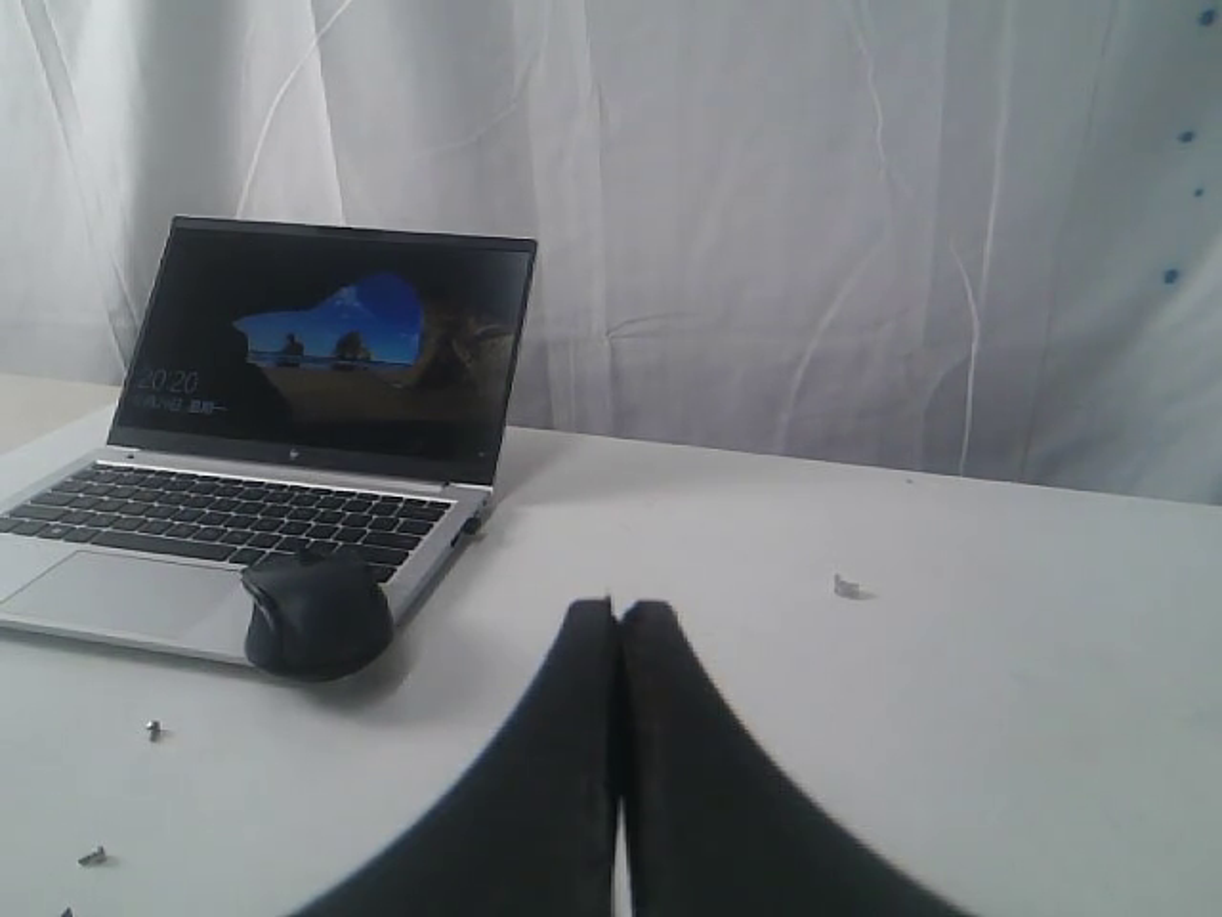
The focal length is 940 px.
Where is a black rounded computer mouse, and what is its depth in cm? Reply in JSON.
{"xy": [316, 612], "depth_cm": 45.7}
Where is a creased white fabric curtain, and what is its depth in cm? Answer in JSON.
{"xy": [862, 211], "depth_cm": 76.3}
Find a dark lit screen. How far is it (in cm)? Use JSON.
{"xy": [285, 457], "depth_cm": 67.9}
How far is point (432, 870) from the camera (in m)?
0.063
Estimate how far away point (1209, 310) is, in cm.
72.5
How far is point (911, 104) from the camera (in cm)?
72.7
